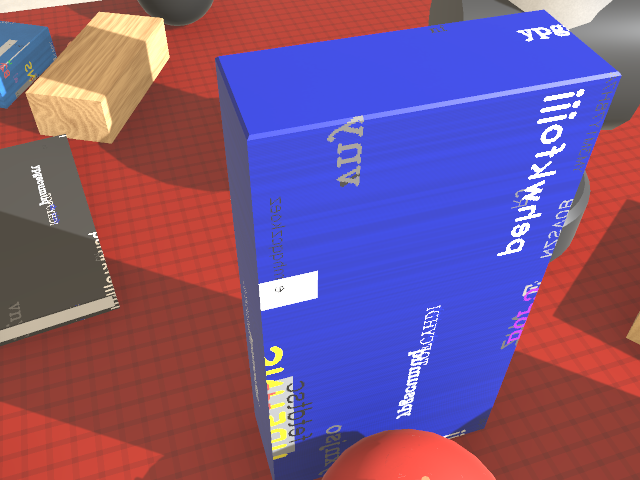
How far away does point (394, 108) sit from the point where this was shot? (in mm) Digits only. 148
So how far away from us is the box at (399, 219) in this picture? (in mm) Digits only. 172
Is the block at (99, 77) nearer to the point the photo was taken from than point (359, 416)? no
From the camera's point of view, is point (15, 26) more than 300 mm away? yes
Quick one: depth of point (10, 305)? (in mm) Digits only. 316
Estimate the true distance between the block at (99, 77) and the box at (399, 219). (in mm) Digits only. 318
